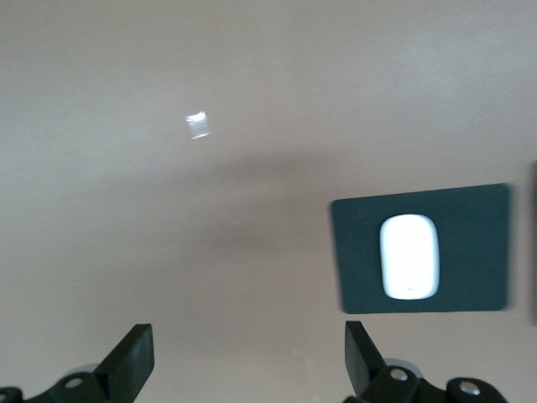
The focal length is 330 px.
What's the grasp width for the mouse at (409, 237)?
67 millimetres.

